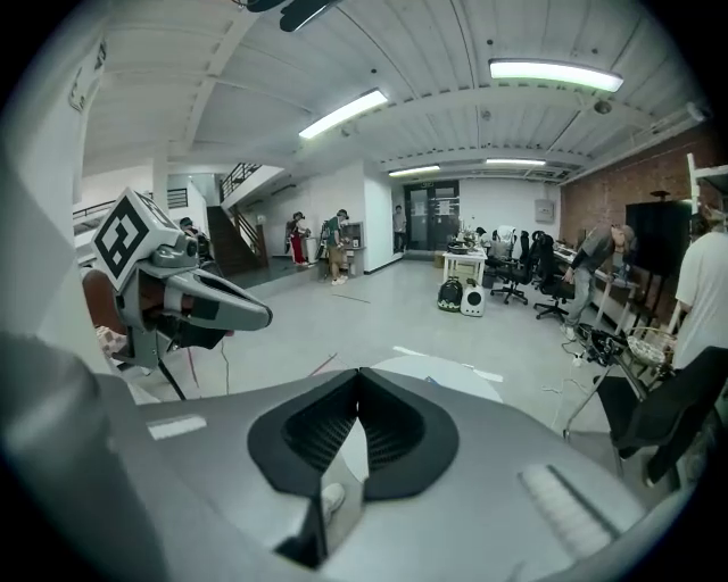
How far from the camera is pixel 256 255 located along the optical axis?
5.116 meters

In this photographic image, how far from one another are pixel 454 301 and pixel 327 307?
1879mm

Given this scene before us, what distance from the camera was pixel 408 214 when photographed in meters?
5.410

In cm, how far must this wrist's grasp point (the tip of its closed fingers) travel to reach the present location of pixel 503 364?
184.0

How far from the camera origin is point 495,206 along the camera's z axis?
3846 mm

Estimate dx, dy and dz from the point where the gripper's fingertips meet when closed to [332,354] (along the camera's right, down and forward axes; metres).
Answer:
(-0.281, 0.622, 1.539)

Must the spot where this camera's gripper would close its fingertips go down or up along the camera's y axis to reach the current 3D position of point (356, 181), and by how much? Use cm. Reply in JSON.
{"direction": "up", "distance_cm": 254.9}

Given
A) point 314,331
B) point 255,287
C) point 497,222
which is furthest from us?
point 497,222

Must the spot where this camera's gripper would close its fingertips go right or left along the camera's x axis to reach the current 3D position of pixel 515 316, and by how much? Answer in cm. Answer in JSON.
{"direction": "right", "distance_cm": 211.5}

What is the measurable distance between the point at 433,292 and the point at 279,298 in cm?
287.7

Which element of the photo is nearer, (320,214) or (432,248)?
(320,214)

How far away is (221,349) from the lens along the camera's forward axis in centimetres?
167.7

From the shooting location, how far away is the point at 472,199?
13.746 feet

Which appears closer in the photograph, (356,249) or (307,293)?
(307,293)

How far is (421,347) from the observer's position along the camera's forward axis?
1.636m

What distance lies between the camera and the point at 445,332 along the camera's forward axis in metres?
1.821

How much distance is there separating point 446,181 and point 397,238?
2.382m

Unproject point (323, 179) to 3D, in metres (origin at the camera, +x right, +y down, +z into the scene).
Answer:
(-1.006, -2.873, 4.098)

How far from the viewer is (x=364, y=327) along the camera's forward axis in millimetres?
2061

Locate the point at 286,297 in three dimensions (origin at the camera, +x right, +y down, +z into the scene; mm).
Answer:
(-1445, 202, 3145)

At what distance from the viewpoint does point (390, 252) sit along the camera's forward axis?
4.872 metres

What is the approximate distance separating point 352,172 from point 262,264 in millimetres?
3802

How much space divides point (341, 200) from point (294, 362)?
150.65 inches

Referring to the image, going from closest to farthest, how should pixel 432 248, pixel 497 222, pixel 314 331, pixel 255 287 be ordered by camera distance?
1. pixel 314 331
2. pixel 255 287
3. pixel 497 222
4. pixel 432 248

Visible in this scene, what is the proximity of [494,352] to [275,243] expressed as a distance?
21.231ft

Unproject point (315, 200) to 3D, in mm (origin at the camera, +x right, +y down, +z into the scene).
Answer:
(-1270, -2394, 4407)

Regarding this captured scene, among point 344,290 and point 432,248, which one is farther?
point 432,248
